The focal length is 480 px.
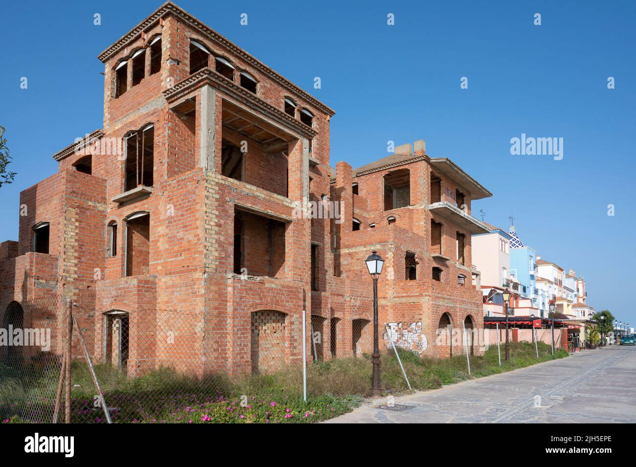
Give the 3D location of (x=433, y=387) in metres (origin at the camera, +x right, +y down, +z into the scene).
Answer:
(3.54, 4.72, 14.56)

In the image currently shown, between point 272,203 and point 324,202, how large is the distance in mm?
7674

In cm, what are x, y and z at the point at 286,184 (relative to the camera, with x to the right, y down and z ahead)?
(-136, -209, 2044)

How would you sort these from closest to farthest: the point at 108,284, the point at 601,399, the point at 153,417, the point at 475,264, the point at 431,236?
the point at 153,417
the point at 601,399
the point at 108,284
the point at 431,236
the point at 475,264

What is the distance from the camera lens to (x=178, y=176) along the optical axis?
14367 mm

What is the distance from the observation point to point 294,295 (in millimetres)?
15719

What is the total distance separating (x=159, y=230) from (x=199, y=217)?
246 centimetres

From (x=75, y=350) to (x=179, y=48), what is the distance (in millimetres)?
10902

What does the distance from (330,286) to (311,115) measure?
27.4 feet

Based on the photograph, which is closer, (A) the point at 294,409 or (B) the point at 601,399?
(A) the point at 294,409

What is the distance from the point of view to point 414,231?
27.8m

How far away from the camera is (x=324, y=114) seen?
952 inches

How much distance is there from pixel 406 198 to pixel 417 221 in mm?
3819

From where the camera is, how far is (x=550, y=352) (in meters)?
34.1

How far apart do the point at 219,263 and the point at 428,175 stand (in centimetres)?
1789

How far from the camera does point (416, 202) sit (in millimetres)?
27750

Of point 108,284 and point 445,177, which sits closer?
point 108,284

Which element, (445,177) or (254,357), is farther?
(445,177)

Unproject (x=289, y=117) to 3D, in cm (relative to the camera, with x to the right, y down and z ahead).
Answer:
(-100, -412, 1694)

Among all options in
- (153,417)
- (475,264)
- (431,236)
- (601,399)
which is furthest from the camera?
(475,264)

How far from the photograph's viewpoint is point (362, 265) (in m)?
24.8

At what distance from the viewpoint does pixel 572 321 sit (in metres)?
53.0
